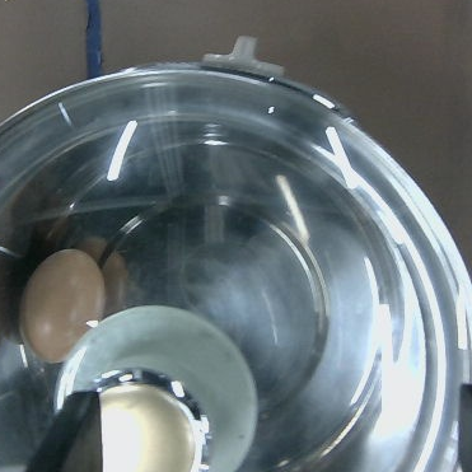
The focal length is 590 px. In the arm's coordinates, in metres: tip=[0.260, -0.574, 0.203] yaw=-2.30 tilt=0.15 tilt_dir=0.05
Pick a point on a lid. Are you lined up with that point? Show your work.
Lid: at (222, 194)
Where the gripper would land: (287, 300)
Offset right in the picture ≈ -0.033 m
Offset up in the picture ≈ 0.058 m
Picture right, in the arm's axes = (cos(yaw), sin(yaw)) = (cos(-2.30), sin(-2.30)) = (-0.666, -0.746)
Picture up, in the arm's axes = (-sin(yaw), cos(yaw)) = (0.746, -0.666)
Move = offset right × picture right + offset up × picture up = -0.033 × (-0.666, -0.746) + 0.058 × (0.746, -0.666) = (0.065, -0.014) m
Target = tip + move = (0.260, -0.574) + (0.065, -0.014) = (0.325, -0.588) m
Distance to move = √(0.065² + (-0.014)²) = 0.066 m
Lined up (within 0.02 m)? 0.066 ≥ 0.02, so no
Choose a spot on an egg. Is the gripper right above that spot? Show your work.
Egg: at (64, 295)
Where the gripper would land: (287, 300)
Offset right in the picture ≈ -0.111 m
Offset up in the picture ≈ 0.008 m
Picture right, in the arm's axes = (cos(yaw), sin(yaw)) = (cos(-2.30), sin(-2.30)) = (-0.666, -0.746)
Picture up, in the arm's axes = (-sin(yaw), cos(yaw)) = (0.746, -0.666)
Move = offset right × picture right + offset up × picture up = -0.111 × (-0.666, -0.746) + 0.008 × (0.746, -0.666) = (0.080, 0.077) m
Target = tip + move = (0.260, -0.574) + (0.080, 0.077) = (0.340, -0.497) m
Distance to move = √(0.080² + 0.077²) = 0.111 m
Lined up (within 0.02 m)? 0.111 ≥ 0.02, so no
